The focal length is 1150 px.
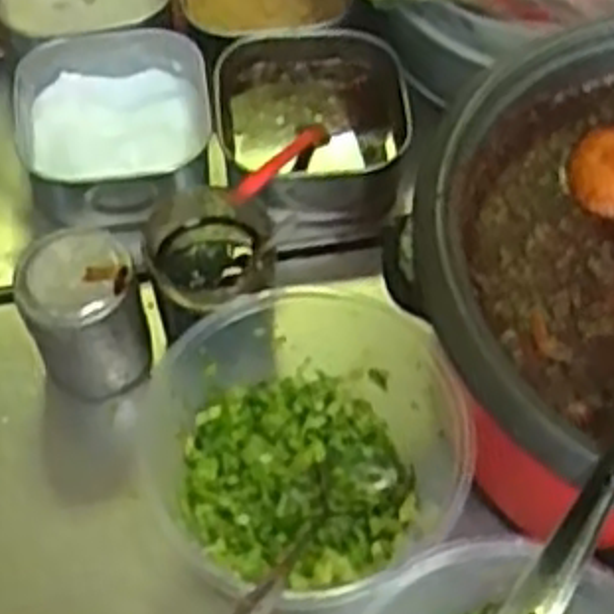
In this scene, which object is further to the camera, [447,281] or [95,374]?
[95,374]

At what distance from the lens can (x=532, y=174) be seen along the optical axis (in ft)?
1.711

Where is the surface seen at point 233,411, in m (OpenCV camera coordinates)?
(-0.034, 0.048, 0.542)

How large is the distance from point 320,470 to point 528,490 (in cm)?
9.7

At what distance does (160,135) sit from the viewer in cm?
65.8

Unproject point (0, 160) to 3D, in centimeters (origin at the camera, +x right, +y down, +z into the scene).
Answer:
(-19.3, -9.2, 72.3)

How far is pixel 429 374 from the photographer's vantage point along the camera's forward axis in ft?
1.694

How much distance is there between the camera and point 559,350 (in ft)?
1.563

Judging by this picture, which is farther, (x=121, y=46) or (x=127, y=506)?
(x=121, y=46)

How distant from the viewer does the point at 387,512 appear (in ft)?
1.744

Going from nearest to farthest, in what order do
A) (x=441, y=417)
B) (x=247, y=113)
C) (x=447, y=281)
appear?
(x=447, y=281), (x=441, y=417), (x=247, y=113)

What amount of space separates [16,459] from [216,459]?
10.9 centimetres

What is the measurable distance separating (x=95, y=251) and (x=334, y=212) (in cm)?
14.9

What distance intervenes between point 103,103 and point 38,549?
0.261 m

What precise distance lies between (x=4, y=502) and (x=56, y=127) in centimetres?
22.0

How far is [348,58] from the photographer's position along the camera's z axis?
2.169 ft

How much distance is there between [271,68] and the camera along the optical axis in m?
0.656

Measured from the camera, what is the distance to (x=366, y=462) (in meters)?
0.551

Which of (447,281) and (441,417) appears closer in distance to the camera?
(447,281)

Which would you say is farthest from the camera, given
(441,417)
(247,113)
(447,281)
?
(247,113)

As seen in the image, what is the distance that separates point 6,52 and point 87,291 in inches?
8.10

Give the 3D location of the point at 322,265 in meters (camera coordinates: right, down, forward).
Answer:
(0.009, -0.023, 0.634)

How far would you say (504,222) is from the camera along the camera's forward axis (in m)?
0.512
